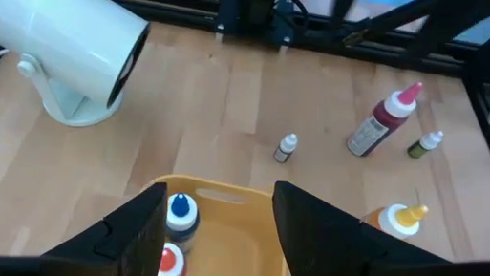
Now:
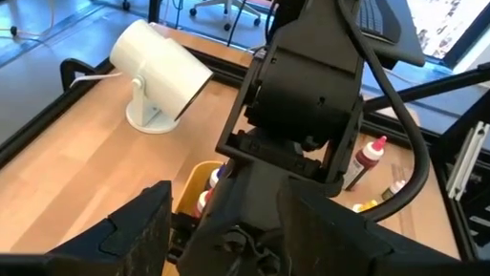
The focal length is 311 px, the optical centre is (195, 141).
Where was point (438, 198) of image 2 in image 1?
[478, 135]
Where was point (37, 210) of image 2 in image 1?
out of view
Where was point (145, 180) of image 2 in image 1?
[83, 201]
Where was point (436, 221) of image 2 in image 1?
[482, 171]
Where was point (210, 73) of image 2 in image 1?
[144, 22]
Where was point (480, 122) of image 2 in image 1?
out of view
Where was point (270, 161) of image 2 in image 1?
moved
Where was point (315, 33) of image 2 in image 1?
moved
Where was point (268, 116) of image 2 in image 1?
moved
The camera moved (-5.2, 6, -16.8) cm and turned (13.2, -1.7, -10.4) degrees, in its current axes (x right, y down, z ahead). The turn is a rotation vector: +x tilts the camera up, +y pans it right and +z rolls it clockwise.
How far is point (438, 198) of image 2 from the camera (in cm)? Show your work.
Match in image 1: (478, 135)
Lens distortion: small
Without the rotation = (478, 135) rotated by (-13.2, 1.7, 10.4) degrees = (498, 265)
Parallax in y = 265 - 198 = 67 px
Pixels from centre = 265 - 141 = 124 px
Depth = (focal length * move down - pixels from centre * move ahead) / parallax = (311 * 6 - 124 * (-16.8)) / 67 = (1866 - (-2083.2)) / 67 = 3949.2 / 67 = 58.9 cm
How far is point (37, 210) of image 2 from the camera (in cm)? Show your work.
Match in image 1: out of view, so can't triangulate
Depth by eye: about 42.4 cm
